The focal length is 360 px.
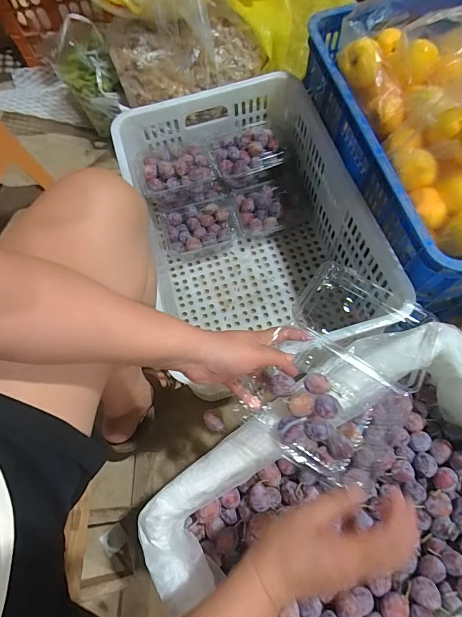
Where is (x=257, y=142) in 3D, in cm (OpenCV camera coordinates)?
(6.2, -39.1, 85.9)

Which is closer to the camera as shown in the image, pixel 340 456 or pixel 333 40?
pixel 340 456

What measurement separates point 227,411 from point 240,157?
0.578 m

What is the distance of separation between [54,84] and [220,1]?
2.045 ft

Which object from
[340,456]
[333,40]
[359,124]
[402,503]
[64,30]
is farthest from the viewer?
[64,30]

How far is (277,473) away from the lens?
50.3 centimetres

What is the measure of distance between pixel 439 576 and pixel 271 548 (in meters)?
0.278

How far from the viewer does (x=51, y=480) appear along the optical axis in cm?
38.1

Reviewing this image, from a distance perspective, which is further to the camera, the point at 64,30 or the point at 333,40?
the point at 64,30

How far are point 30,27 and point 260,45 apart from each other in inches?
29.74

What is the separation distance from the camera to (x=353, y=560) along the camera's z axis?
0.986 feet

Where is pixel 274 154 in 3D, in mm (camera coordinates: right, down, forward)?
(100, -354, 836)

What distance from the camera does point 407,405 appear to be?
1.706 feet

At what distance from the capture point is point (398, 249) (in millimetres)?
636

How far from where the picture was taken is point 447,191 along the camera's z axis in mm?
559

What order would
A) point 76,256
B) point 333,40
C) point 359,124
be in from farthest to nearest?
point 333,40, point 359,124, point 76,256

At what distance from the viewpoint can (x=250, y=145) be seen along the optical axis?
851 millimetres

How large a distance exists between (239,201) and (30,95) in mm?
766

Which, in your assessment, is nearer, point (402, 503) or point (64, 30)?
point (402, 503)

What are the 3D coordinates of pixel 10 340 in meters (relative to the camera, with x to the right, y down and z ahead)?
(-0.183, 0.027, 0.302)

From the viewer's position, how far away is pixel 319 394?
44.8 centimetres

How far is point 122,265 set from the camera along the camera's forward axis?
1.238 ft

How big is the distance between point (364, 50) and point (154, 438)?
82.8 centimetres
